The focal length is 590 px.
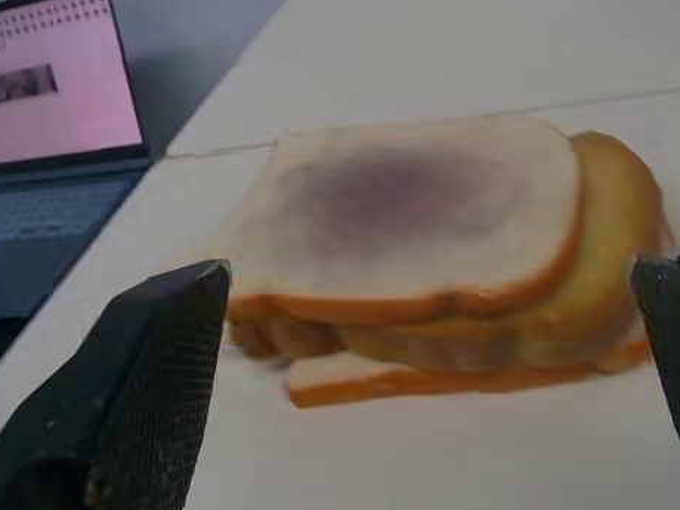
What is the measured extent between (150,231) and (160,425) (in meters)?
0.28

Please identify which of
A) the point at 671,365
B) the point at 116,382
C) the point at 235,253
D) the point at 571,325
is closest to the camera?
the point at 116,382

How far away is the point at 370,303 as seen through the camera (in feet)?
0.57

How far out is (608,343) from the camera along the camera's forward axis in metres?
0.17

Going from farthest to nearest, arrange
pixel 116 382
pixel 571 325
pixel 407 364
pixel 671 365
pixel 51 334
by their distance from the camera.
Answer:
pixel 51 334, pixel 407 364, pixel 571 325, pixel 671 365, pixel 116 382

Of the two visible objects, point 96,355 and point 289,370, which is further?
point 289,370

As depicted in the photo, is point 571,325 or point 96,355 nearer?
point 96,355

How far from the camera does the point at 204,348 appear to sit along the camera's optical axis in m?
0.09

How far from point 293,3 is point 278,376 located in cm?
47.1

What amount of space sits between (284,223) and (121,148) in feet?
2.03

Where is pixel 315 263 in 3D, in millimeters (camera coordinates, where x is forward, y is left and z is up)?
(192, 8, -3)

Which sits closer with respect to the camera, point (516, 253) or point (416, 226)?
point (516, 253)

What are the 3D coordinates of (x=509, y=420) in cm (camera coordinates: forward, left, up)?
(18.0, -5.3, -5.1)

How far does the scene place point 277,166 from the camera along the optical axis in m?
0.25

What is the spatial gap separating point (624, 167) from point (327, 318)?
0.12 meters

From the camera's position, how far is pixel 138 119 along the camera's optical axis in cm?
75.1

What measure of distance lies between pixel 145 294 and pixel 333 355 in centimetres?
12.4

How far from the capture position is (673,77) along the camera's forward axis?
0.933ft

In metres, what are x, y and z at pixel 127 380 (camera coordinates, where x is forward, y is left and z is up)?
(0.067, 0.023, -0.014)

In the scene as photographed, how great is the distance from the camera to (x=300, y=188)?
9.09 inches

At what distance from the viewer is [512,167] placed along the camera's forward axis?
20.3 centimetres

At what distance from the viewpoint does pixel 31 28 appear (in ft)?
2.49
